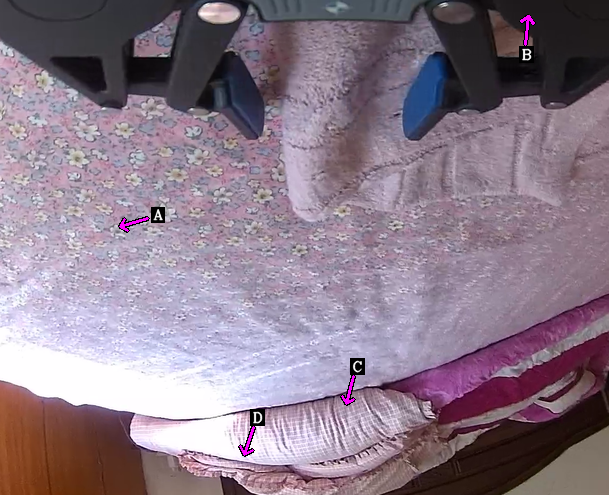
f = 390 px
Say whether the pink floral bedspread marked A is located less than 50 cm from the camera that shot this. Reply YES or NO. YES
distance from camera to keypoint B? about 4.8 cm
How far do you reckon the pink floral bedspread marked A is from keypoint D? about 102.3 cm
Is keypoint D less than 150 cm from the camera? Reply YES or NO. YES
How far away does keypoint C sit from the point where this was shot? about 99.1 cm
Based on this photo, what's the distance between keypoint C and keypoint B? about 104.8 cm
